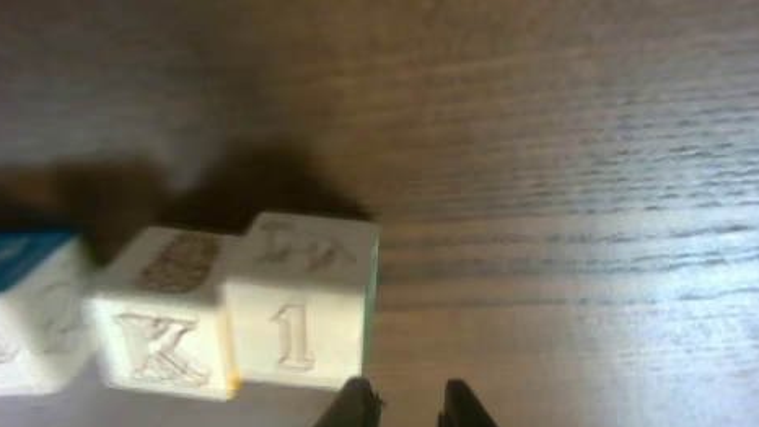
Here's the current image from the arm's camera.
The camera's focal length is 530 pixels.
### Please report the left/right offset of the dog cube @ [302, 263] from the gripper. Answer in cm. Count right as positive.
-2.3

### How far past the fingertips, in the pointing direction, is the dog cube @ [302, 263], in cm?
3.2

